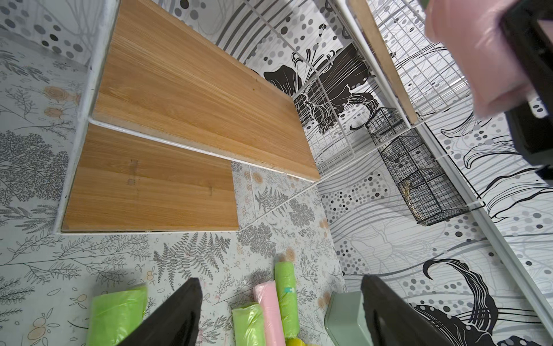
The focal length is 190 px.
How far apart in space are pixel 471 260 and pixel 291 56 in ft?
2.40

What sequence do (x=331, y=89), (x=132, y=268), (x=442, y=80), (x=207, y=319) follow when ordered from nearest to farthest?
(x=132, y=268), (x=207, y=319), (x=331, y=89), (x=442, y=80)

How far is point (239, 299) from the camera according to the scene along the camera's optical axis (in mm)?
408

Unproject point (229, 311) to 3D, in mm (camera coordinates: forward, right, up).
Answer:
(383, -100, -253)

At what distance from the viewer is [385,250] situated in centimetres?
71.5

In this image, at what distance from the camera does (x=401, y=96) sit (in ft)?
0.69

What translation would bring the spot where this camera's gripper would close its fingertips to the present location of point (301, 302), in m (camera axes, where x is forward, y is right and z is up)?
(0.430, 0.057, -0.272)

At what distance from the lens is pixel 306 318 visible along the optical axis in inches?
20.28

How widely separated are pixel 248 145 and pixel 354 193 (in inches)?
27.60

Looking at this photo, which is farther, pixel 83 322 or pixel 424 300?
pixel 424 300

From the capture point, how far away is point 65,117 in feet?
1.08

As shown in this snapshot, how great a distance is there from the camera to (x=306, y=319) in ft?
1.68

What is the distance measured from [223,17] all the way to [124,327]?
20.02 inches

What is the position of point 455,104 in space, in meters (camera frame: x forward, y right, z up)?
(0.647, 0.583, 0.217)

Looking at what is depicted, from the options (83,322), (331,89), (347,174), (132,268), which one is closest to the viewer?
(83,322)

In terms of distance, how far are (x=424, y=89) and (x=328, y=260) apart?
0.64 m

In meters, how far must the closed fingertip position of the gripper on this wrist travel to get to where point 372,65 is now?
0.18

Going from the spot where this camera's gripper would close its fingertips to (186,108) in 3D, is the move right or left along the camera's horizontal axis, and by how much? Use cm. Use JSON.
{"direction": "left", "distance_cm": 9.6}

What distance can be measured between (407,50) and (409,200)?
0.41 meters

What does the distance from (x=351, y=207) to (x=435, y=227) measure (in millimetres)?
283

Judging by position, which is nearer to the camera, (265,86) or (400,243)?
(265,86)

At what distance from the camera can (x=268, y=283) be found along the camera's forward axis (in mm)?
430

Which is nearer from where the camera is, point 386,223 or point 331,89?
point 331,89

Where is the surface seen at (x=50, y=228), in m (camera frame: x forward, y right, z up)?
(0.265, -0.313, -0.069)

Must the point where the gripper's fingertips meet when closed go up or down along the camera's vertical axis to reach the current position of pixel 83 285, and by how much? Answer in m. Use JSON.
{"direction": "down", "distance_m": 0.091}

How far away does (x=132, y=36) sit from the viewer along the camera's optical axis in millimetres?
192

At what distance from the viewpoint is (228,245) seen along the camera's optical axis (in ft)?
1.46
